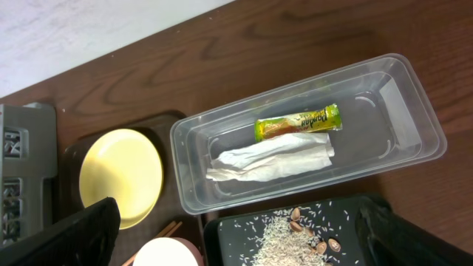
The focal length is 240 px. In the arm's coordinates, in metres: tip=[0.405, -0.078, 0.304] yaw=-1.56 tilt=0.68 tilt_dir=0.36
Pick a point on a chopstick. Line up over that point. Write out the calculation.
Chopstick: pixel (170, 229)
Spot straight below the gripper: (285, 191)
Error right in the image ≈ -0.202 m
Error up in the image ≈ -0.070 m
Image right, in the arm's axes = (cos(yaw), sin(yaw)) = (cos(-1.56), sin(-1.56)) = (0.011, -1.000)
Image up, in the arm's axes = (-sin(yaw), cos(yaw)) = (1.000, 0.011)
Move = error right × image right + error up × image up = -0.202 × (0.011, -1.000) + (-0.070) × (1.000, 0.011) = (-0.072, 0.201) m
Target = tip + move = (0.405, -0.078) + (-0.072, 0.201) = (0.333, 0.123) m
Length of the move = √((-0.072)² + 0.201²) = 0.214 m
Lined up to begin with (within 0.02 m)? 0.214 ≥ 0.02, so no
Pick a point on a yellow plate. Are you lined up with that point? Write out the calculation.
Yellow plate: pixel (122, 168)
Spot straight below the gripper: (285, 191)
Error right in the image ≈ -0.315 m
Error up in the image ≈ 0.036 m
Image right, in the arm's axes = (cos(yaw), sin(yaw)) = (cos(-1.56), sin(-1.56)) = (0.011, -1.000)
Image up, in the arm's axes = (-sin(yaw), cos(yaw)) = (1.000, 0.011)
Move = error right × image right + error up × image up = -0.315 × (0.011, -1.000) + 0.036 × (1.000, 0.011) = (0.033, 0.315) m
Target = tip + move = (0.405, -0.078) + (0.033, 0.315) = (0.438, 0.237) m
Length of the move = √(0.033² + 0.315²) = 0.317 m
Lined up (within 0.02 m)? 0.317 ≥ 0.02, so no
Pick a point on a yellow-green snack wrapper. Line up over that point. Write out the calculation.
Yellow-green snack wrapper: pixel (319, 120)
Spot straight below the gripper: (285, 191)
Error right in the image ≈ 0.055 m
Error up in the image ≈ 0.105 m
Image right, in the arm's axes = (cos(yaw), sin(yaw)) = (cos(-1.56), sin(-1.56)) = (0.011, -1.000)
Image up, in the arm's axes = (-sin(yaw), cos(yaw)) = (1.000, 0.011)
Move = error right × image right + error up × image up = 0.055 × (0.011, -1.000) + 0.105 × (1.000, 0.011) = (0.106, -0.054) m
Target = tip + move = (0.405, -0.078) + (0.106, -0.054) = (0.511, -0.132) m
Length of the move = √(0.106² + (-0.054)²) = 0.119 m
Lined up to begin with (within 0.02 m)? 0.119 ≥ 0.02, so no
